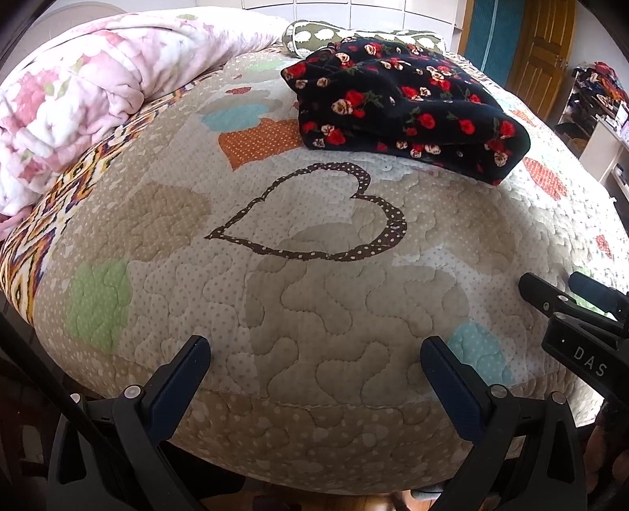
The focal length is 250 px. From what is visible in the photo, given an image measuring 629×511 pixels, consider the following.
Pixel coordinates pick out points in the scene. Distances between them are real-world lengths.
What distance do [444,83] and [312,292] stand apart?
0.767 ft

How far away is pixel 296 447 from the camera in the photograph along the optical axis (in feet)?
0.300

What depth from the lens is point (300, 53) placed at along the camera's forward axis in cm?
45.4

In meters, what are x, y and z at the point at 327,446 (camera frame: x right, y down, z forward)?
(0.006, 0.090, 0.092)

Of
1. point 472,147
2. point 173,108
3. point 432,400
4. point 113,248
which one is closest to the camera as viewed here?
point 432,400

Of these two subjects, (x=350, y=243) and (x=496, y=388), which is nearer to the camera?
(x=496, y=388)

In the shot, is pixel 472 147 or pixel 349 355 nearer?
pixel 349 355

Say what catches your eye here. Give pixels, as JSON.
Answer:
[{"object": "pink flowered duvet", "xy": [75, 83]}]

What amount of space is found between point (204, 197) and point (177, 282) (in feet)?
0.262

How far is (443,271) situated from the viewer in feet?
0.447

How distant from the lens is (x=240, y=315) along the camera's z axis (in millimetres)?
125

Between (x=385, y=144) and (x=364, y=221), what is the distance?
0.281ft

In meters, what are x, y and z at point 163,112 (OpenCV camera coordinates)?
(-0.258, -0.247, 0.317)

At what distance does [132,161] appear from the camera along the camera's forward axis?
0.232 m

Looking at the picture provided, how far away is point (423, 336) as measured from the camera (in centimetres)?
11.6

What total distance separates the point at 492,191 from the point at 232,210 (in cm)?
22.7

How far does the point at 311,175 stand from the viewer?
194 millimetres

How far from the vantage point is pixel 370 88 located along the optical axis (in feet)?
0.514
